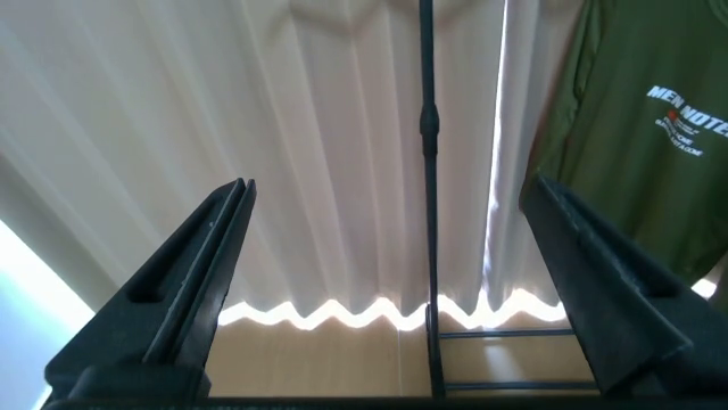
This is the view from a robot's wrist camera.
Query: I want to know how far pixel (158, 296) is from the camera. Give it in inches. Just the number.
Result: 4
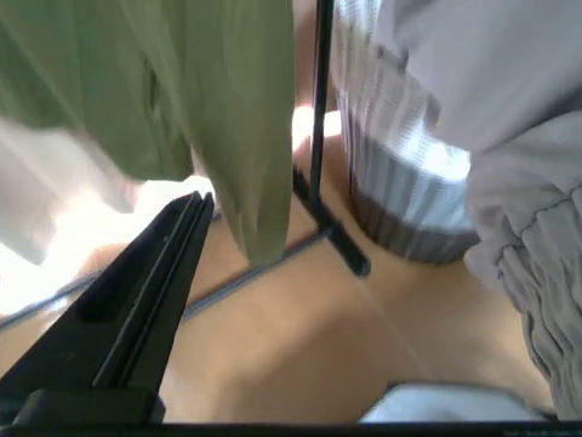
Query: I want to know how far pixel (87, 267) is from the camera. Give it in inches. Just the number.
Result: 33
